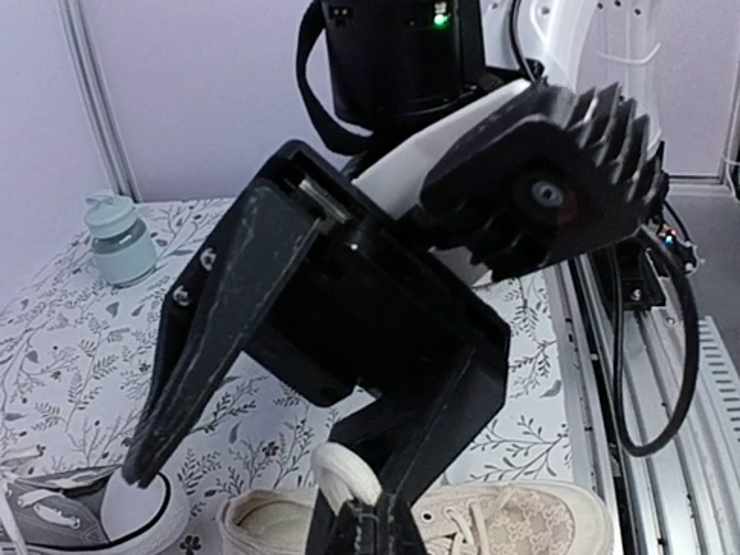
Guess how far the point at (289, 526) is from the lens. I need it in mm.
280 millimeters.

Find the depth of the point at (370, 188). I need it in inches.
6.3 inches.

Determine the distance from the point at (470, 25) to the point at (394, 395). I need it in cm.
14.7 centimeters.

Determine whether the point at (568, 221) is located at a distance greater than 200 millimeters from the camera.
No.

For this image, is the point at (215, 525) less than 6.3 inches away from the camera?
No.

